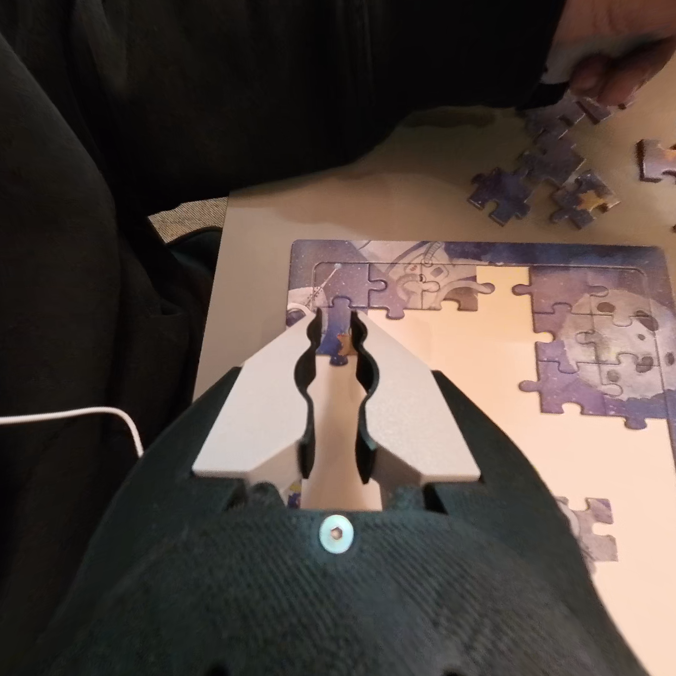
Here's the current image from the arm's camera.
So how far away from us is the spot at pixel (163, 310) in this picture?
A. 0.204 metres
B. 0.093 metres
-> A
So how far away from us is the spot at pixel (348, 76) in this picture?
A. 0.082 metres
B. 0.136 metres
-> B
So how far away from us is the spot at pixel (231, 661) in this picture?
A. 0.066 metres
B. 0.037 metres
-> B
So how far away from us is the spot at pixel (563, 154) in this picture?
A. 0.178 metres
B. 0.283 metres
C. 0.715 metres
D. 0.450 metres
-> A
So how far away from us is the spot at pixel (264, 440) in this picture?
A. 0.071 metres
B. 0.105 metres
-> A
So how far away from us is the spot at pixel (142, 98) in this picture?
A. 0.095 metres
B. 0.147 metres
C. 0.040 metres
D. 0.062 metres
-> B
